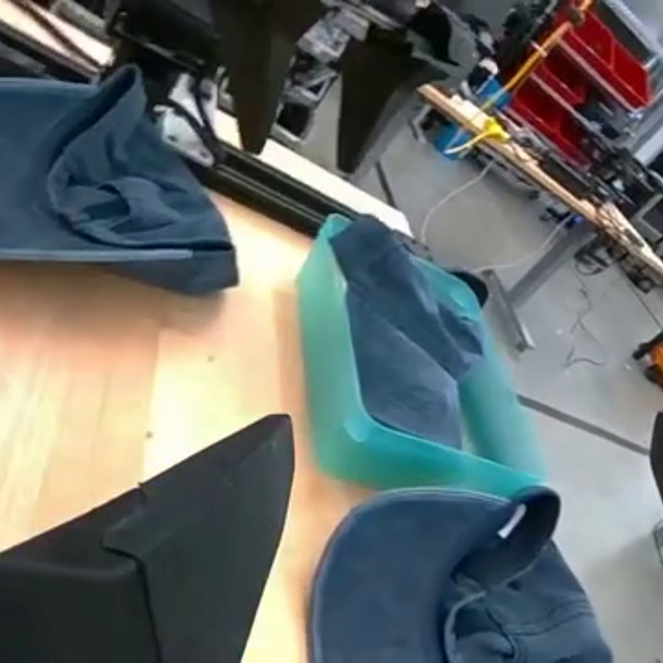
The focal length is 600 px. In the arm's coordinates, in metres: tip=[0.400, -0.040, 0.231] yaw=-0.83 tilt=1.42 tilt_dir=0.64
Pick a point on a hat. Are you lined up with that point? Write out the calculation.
Hat: at (448, 586)
Where the gripper would land if lowered vertically: below the image
Gap right in the image: about 0.169 m
Gap up in the image: about 0.168 m
Image right, in the arm's axes = (cos(yaw), sin(yaw)) = (cos(-0.83), sin(-0.83)) = (0.675, -0.738)
Image up, in the arm's axes = (-sin(yaw), cos(yaw)) = (0.738, 0.675)
Move = gap right * image right + gap up * image up = 0.169 * (0.675, -0.738) + 0.168 * (0.738, 0.675) = (0.238, -0.011) m
Goal = tip + move = (0.400, -0.040) + (0.238, -0.011) = (0.638, -0.051) m
Distance to move = sqrt(0.238^2 + (-0.011)^2) = 0.238 m
Lined up (within 0.02 m)? 0.238 >= 0.02, so no
